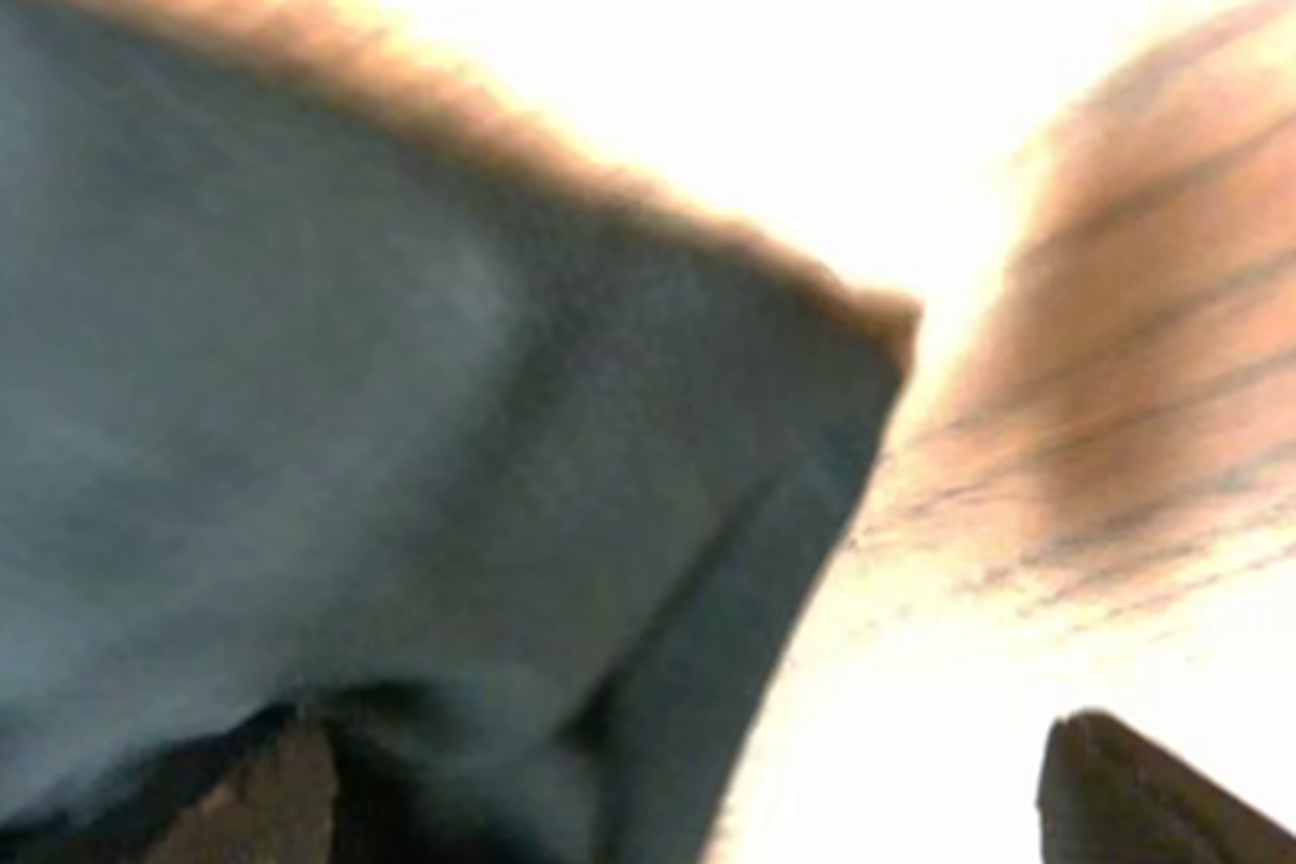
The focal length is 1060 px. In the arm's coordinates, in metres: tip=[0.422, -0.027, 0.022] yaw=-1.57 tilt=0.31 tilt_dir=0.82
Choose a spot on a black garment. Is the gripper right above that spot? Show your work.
Black garment: pixel (196, 417)
Spot straight below the gripper: (740, 624)
Offset right in the image ≈ -0.068 m
Offset up in the image ≈ 0.021 m
Image right, in the arm's axes = (cos(yaw), sin(yaw)) = (cos(-1.57), sin(-1.57)) = (0.001, -1.000)
Image up, in the arm's axes = (-sin(yaw), cos(yaw)) = (1.000, 0.001)
Move = offset right × image right + offset up × image up = -0.068 × (0.001, -1.000) + 0.021 × (1.000, 0.001) = (0.021, 0.068) m
Goal = tip + move = (0.422, -0.027) + (0.021, 0.068) = (0.443, 0.041) m
Distance to move = √(0.021² + 0.068²) = 0.071 m
Lined up (within 0.02 m)? 0.071 ≥ 0.02, so no
